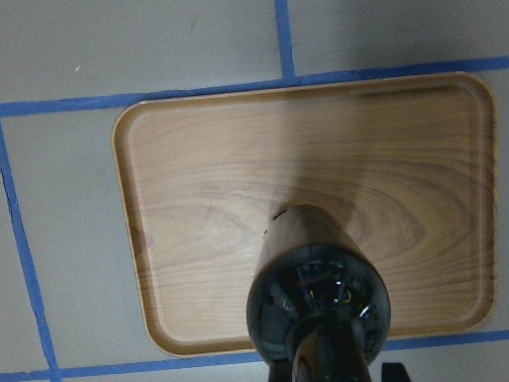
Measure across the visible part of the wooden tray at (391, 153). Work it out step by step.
True size ≈ 31.5 cm
Edges: (129, 231), (495, 199)
Apparent size = √((495 - 129)² + (231 - 199)²) = 367 px
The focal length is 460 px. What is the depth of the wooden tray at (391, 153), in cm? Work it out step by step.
Distance = focal length · true size / apparent size = 460 · 31.5 / 367 = 39.5 cm
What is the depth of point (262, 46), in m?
0.362
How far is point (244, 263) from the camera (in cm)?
40.2
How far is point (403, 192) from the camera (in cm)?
38.8
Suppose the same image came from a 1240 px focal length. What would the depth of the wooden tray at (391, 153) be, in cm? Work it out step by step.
Distance = focal length · true size / apparent size = 1240 · 31.5 / 367 = 106.4 cm
